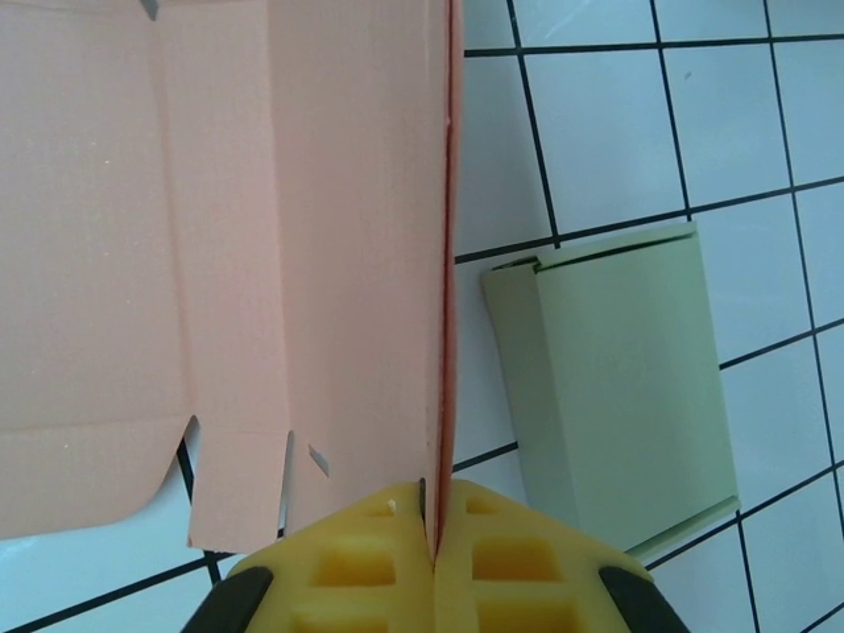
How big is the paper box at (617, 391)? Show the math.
True span ≈ 15.2 cm
Opposite edges: (587, 245), (650, 553)
Apparent span = √((650 - 587)² + (553 - 245)²) = 314 px
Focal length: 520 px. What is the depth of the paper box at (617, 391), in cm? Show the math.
Depth = focal length × true span / apparent span = 520 × 15.2 / 314 = 25.2 cm
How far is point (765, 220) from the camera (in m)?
0.34
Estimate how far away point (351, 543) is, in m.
0.07
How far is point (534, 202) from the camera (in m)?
0.27
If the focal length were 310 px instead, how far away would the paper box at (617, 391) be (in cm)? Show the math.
Depth = focal length × true span / apparent span = 310 × 15.2 / 314 = 15.0 cm
